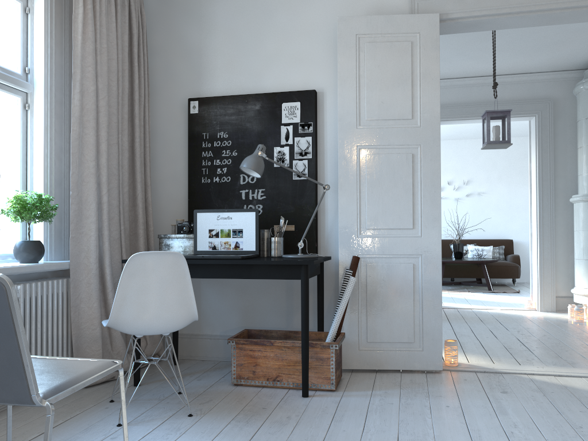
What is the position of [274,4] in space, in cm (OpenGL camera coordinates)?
(-14, 161, -365)

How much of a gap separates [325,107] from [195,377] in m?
2.01

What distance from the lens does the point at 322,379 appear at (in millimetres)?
2929

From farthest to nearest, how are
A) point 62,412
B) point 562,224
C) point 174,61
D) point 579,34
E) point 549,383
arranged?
point 562,224 > point 579,34 > point 174,61 > point 549,383 > point 62,412

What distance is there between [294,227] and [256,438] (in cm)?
160

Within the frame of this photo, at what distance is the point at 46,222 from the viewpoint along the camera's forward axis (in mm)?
3036

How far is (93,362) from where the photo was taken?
1.75m

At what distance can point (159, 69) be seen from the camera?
3.84 metres

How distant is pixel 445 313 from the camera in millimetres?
5907

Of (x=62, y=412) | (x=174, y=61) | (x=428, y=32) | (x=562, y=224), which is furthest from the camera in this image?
(x=562, y=224)

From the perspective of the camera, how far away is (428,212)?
331 centimetres

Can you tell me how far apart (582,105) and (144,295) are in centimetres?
533

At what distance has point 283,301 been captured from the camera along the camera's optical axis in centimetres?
361

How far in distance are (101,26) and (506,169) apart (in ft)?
28.1

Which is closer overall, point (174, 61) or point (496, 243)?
point (174, 61)

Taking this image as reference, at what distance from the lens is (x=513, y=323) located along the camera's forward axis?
5162 millimetres

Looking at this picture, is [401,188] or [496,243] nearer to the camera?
[401,188]

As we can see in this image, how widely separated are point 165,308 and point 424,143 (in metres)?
1.95

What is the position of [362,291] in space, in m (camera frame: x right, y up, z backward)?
(0.45, -0.40, -3.34)

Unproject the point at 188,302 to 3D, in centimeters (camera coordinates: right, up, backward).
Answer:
(-53, -36, -254)

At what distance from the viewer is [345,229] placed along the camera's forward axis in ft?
11.0

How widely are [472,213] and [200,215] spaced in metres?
7.83

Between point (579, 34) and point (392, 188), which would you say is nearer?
point (392, 188)
